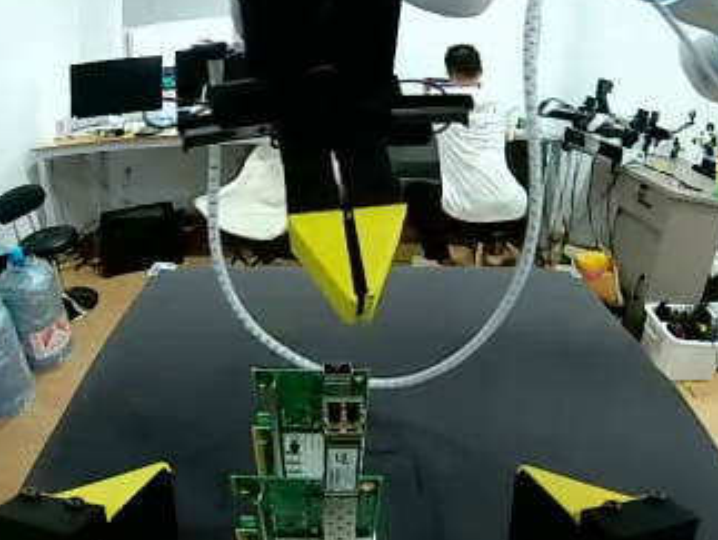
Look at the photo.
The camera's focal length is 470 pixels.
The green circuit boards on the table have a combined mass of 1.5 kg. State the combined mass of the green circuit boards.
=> The green circuit boards have a combined mass of 1.5 kg.
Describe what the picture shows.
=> A robot gripper with yellow fingertips hangs over a dark table in a workroom, with more yellow-tipped grippers at the lower edges.
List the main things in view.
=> Yellow-tipped grippers, green circuit boards, dark table, white hose, monitors, seated person, water bottles, white bin
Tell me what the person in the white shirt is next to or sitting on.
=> The person is sitting on a chair by the desk at the back of the room.
Along the viewing direction, how far away is the point at (x=61, y=143)? Tell me briefly.
=> Roughly 2.2 meters.
